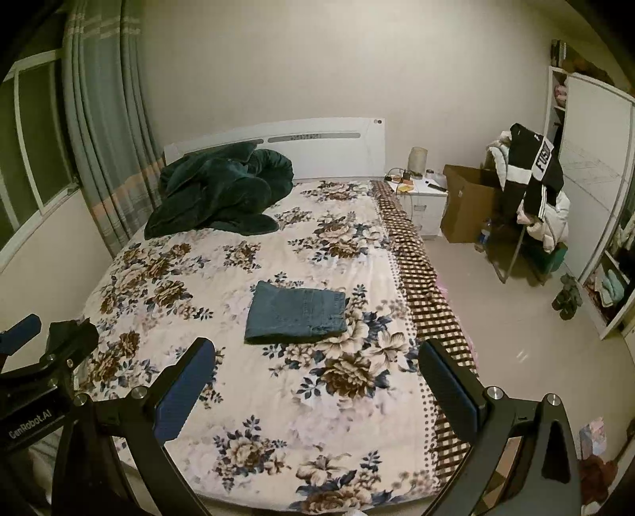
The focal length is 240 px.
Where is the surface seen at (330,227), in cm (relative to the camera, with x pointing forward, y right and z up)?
(123.0, 6.9, 20.7)

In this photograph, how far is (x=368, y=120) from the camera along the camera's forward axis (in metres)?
1.564

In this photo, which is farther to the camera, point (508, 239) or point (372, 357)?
point (508, 239)

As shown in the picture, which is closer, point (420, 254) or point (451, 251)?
point (420, 254)

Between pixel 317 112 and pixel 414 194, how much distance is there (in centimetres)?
94.6

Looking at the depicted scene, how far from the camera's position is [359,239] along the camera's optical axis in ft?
3.707

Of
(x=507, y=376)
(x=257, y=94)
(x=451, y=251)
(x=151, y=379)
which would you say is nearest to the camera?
(x=151, y=379)

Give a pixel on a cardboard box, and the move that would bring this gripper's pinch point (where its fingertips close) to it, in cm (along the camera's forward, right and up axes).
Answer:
[463,203], offset (149.1, 115.4, 54.9)

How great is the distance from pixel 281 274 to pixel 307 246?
205mm

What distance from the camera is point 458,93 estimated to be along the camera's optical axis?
135.2 centimetres

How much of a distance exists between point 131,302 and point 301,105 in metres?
1.668

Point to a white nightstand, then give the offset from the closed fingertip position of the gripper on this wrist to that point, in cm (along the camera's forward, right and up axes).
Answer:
(423, 203), offset (154.6, 80.4, 52.9)

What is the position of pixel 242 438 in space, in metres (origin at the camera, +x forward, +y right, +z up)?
(0.529, -0.201, -0.464)

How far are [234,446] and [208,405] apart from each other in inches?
5.63

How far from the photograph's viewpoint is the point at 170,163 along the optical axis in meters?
1.724

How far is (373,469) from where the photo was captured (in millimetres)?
455

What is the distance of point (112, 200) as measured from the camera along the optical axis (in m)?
1.179

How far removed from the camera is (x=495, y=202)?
152.2 cm

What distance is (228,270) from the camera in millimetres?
1011
